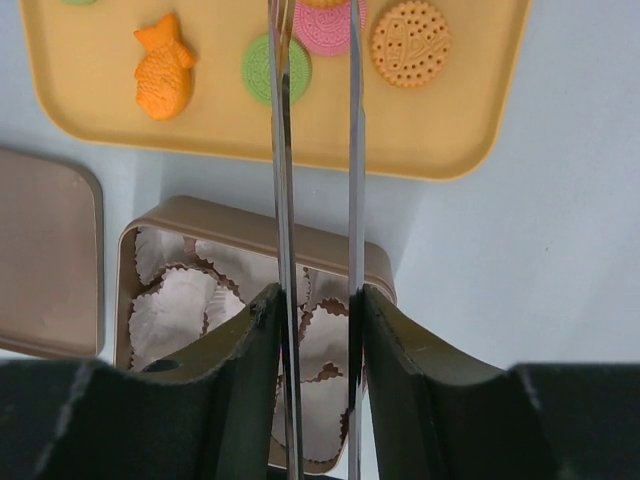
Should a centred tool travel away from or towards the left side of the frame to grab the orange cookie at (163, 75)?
Towards.
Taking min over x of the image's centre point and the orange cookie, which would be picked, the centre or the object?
The object.
